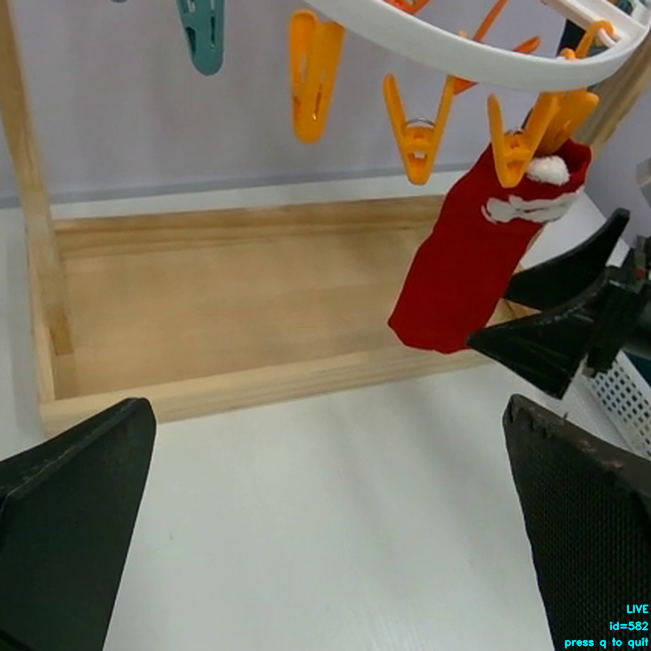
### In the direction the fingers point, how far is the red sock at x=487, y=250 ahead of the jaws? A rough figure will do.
239 mm

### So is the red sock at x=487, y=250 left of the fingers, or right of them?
right

